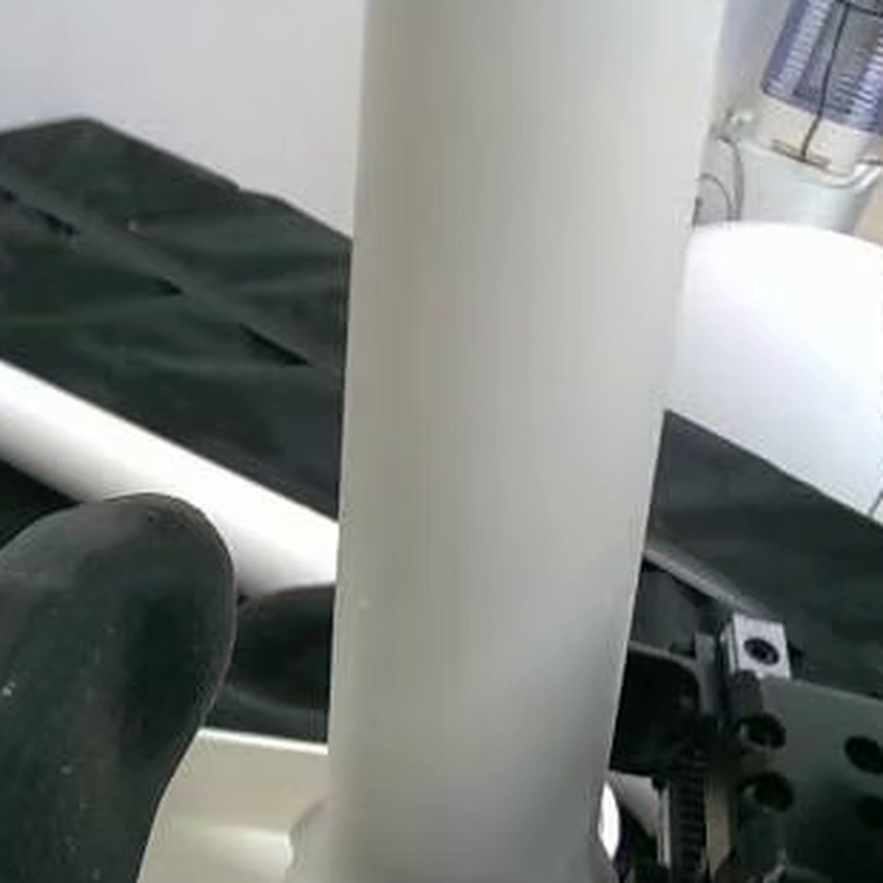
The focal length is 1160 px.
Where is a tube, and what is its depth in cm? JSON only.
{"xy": [27, 422], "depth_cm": 40.0}
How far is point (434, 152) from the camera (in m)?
0.108
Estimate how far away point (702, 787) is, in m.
0.157
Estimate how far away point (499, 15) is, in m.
0.102
